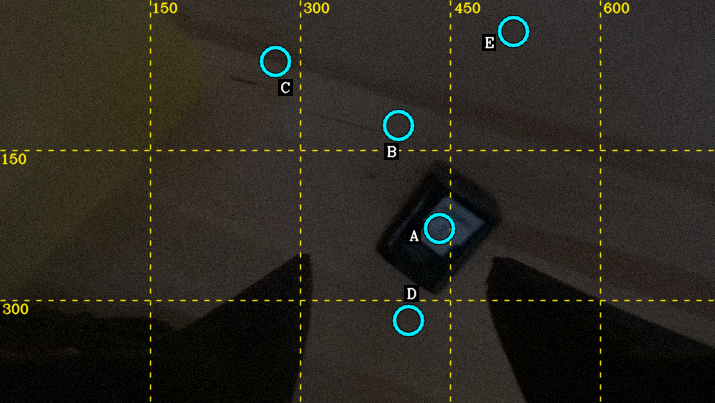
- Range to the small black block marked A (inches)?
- Approx. 6.2 inches
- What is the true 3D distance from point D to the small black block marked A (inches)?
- Approx. 2.3 inches
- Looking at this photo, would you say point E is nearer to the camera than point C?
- Yes
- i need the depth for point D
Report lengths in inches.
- Approx. 7.5 inches
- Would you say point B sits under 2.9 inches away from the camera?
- No
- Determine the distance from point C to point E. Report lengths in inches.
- Approx. 4.0 inches
